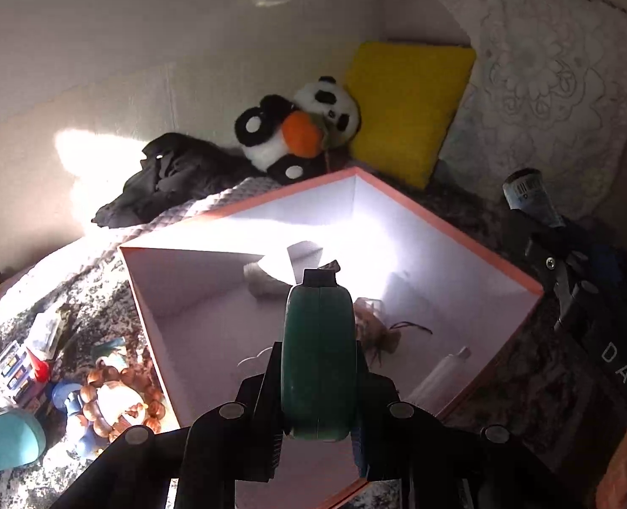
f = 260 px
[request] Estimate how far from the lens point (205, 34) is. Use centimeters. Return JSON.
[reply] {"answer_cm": 51.8}
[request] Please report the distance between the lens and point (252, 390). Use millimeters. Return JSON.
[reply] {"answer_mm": 85}
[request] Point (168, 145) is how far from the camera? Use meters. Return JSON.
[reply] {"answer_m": 0.593}
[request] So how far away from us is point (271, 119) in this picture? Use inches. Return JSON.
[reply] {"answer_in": 22.4}
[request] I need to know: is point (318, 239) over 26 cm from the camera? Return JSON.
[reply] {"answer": true}
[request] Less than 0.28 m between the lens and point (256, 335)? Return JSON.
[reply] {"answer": false}
